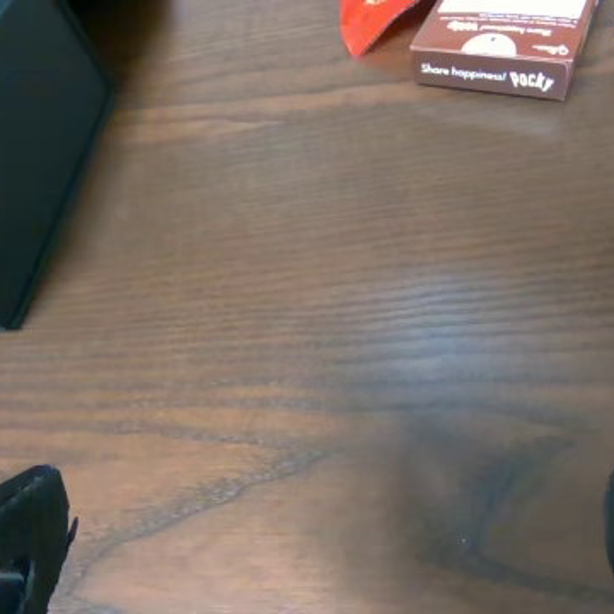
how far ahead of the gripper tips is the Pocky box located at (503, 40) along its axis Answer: That'd be 21 cm.
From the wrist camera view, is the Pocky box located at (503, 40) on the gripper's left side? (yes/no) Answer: No.
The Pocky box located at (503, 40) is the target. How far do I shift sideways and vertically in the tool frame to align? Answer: Shift 8 cm to the right and 8 cm up.
